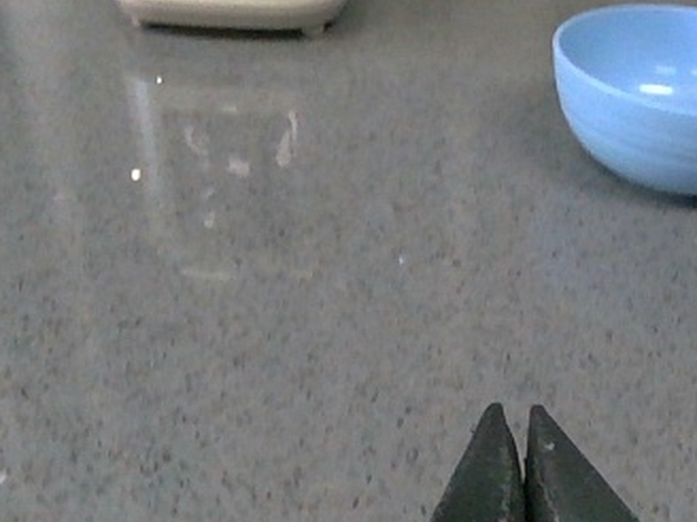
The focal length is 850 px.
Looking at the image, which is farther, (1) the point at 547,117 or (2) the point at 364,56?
(2) the point at 364,56

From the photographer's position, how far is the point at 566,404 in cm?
26.6

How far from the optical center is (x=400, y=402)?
10.58 inches

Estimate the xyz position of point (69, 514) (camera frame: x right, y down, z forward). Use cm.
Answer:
(-7.5, 6.8, 23.5)

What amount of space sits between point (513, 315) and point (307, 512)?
0.366ft

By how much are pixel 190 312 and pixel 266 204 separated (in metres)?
0.079

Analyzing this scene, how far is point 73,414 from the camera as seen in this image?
0.267m

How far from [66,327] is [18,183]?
0.376 feet

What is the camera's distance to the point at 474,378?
10.93 inches

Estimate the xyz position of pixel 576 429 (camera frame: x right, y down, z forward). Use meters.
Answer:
(0.071, 0.052, 0.257)

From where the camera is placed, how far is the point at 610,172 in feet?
1.292

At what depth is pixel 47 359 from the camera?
0.289 meters

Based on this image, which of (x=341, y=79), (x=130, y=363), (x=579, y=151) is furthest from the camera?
(x=341, y=79)

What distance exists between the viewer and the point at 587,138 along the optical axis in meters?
0.365

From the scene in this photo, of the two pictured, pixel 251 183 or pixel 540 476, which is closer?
pixel 540 476

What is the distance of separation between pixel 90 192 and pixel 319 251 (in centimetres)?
11.3

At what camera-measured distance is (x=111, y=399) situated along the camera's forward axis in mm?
273

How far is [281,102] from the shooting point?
46.1cm

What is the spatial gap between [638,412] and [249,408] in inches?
4.82

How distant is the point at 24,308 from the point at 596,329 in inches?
8.03

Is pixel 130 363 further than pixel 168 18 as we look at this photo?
No

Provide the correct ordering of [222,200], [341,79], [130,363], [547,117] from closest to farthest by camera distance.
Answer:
[130,363] → [222,200] → [547,117] → [341,79]

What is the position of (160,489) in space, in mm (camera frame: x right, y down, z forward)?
(-52, 64, 242)
